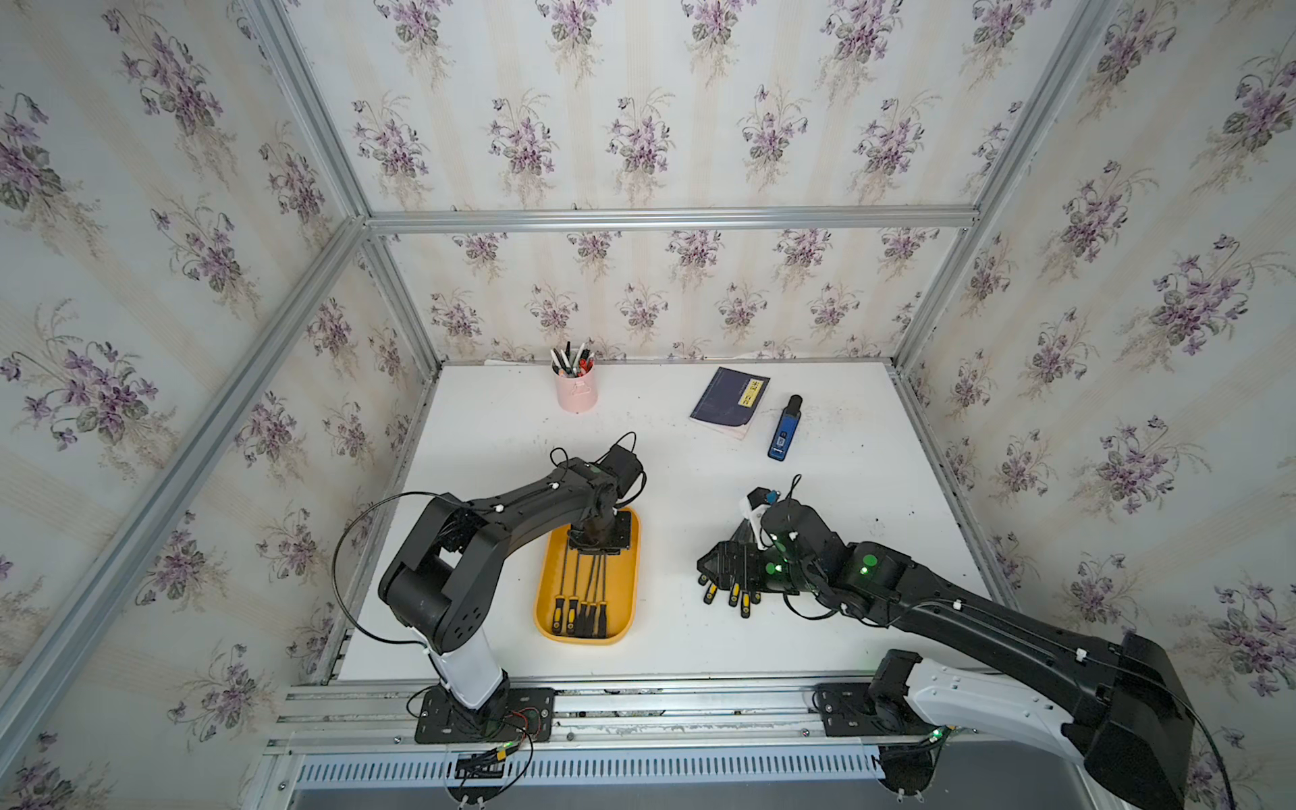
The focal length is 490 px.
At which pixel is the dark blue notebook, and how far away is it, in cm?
(728, 404), 113.1 cm
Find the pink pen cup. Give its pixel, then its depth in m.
(581, 393), 1.068 m
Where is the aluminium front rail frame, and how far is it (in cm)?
(686, 748), 72.9 cm
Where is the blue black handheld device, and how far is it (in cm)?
(785, 432), 104.0 cm
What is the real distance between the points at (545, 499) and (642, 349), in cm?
72.0
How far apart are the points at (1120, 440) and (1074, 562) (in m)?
0.211
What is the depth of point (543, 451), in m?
1.070
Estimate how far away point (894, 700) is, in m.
0.648
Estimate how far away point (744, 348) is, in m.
1.250
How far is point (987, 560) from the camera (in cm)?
96.2
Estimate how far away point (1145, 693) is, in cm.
45.3
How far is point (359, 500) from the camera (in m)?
0.968
